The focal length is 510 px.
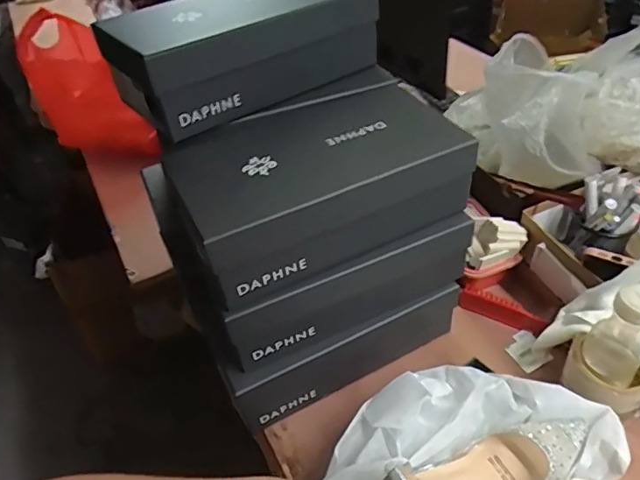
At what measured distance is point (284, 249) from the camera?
49.0 cm

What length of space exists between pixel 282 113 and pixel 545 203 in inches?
15.42

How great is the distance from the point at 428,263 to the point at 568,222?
28.8 cm

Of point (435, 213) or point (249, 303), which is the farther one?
point (435, 213)

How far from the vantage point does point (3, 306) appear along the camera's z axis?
158.6 centimetres

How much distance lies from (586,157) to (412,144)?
0.30m

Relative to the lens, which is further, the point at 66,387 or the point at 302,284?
the point at 66,387

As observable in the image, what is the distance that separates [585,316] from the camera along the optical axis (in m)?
0.58

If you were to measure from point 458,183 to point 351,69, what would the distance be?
22.2 cm

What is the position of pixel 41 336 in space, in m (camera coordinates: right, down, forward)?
(-0.811, 0.282, 1.531)

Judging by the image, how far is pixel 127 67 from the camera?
543 millimetres

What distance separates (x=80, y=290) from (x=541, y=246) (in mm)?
1216

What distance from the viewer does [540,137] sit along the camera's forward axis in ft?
2.31

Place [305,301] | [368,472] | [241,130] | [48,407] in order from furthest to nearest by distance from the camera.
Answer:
[48,407]
[241,130]
[305,301]
[368,472]

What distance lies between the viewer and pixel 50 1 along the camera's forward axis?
2.04m

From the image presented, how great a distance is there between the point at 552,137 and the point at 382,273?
0.35 m

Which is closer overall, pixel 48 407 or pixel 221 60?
pixel 221 60

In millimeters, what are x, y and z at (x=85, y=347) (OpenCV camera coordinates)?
(-667, 306, 1489)

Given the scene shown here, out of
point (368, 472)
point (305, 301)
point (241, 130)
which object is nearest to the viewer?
point (368, 472)

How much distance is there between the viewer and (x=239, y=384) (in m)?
0.57

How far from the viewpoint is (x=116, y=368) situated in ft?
4.87

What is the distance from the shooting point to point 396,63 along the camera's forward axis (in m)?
1.08

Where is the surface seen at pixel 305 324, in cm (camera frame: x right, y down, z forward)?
(-1.5, 9.3, 56.4)
